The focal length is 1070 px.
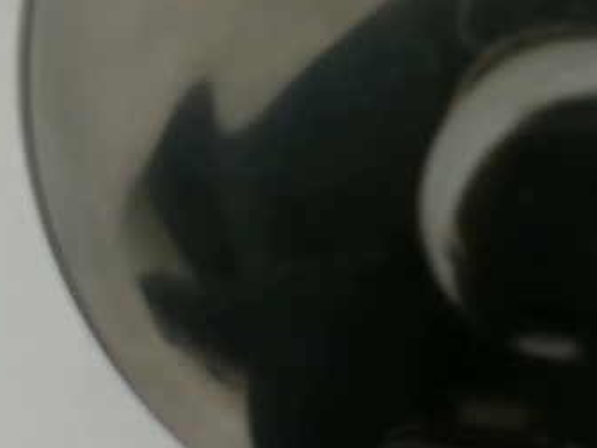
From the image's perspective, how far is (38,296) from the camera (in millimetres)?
236

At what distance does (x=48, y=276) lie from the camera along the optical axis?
234mm

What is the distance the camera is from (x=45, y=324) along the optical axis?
0.777 ft

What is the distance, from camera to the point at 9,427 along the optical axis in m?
0.245

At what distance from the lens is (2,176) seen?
232 millimetres

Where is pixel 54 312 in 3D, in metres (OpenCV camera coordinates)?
(-0.051, 0.018, 0.235)

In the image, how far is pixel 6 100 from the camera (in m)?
0.227

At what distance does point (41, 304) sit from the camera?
0.236 metres

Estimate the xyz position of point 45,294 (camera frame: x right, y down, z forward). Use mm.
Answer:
(-53, 15, 235)

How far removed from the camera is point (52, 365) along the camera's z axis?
23.9 centimetres

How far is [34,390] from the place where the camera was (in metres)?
0.242

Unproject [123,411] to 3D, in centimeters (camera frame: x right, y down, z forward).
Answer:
(-3.7, 4.0, 23.6)
